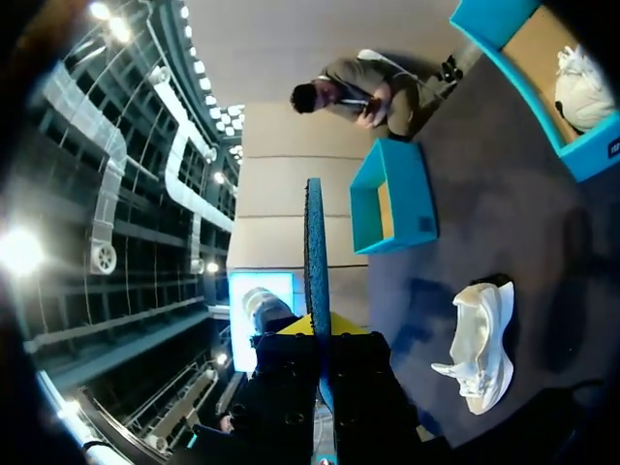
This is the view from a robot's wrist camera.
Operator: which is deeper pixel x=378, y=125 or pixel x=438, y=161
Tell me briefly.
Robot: Pixel x=378, y=125 sits farther back.
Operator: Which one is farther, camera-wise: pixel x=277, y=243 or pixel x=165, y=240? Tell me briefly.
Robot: Probably pixel x=165, y=240.
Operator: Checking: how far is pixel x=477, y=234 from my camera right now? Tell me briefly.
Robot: 35 cm.
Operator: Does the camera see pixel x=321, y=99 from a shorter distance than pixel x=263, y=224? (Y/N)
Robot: Y
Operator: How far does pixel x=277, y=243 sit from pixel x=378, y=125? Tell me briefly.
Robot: It comes to 154 cm.
